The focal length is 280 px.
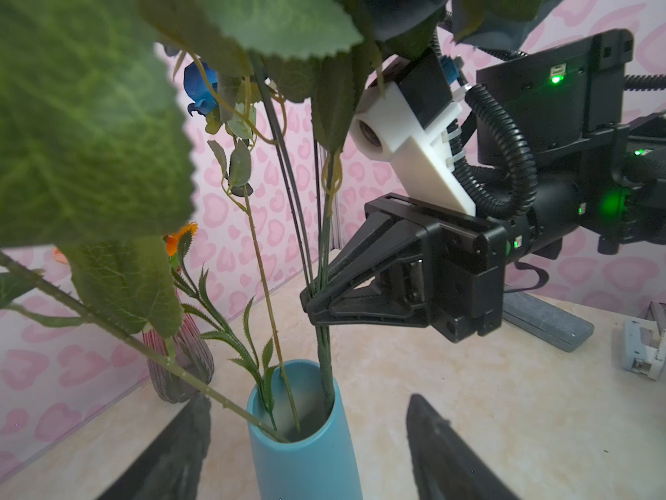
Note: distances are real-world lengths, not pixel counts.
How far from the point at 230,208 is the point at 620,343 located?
0.771 m

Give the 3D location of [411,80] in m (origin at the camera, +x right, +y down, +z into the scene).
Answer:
(0.037, -0.077, 0.140)

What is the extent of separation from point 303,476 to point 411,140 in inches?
8.16

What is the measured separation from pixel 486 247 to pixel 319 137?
3.92 inches

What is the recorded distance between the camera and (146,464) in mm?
61

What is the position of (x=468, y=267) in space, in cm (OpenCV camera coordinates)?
(7.2, 0.9, 16.1)

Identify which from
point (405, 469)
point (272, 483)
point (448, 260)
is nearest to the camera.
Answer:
point (448, 260)

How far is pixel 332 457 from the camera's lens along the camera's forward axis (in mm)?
197

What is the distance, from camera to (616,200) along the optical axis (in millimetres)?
195

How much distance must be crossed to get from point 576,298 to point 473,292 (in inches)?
27.47

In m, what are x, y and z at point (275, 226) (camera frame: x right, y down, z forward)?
(-0.164, -0.063, 0.770)

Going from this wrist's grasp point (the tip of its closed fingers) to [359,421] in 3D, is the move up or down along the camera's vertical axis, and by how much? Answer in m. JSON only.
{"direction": "down", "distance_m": 0.187}

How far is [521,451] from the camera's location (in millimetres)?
378

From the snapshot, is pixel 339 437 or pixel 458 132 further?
pixel 339 437

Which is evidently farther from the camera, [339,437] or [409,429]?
[339,437]

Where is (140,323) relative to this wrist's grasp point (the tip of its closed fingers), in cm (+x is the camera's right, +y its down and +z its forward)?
(-8.3, -1.7, 3.3)

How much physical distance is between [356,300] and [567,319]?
52.5 cm

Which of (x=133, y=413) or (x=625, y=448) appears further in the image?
(x=133, y=413)

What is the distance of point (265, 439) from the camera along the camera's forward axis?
0.598ft

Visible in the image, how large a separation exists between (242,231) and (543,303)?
648 millimetres

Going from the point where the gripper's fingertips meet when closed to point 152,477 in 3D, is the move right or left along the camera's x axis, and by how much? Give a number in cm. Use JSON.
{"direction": "left", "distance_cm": 2.9}

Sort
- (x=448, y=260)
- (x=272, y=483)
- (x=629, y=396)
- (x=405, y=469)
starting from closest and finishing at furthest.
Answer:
(x=448, y=260) < (x=272, y=483) < (x=405, y=469) < (x=629, y=396)

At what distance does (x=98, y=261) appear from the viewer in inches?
4.46

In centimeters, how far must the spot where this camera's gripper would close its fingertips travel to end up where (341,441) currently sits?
13.8

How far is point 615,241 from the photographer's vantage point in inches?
8.00

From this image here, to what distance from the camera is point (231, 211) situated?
64.9 centimetres

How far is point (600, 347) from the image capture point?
1.683 feet
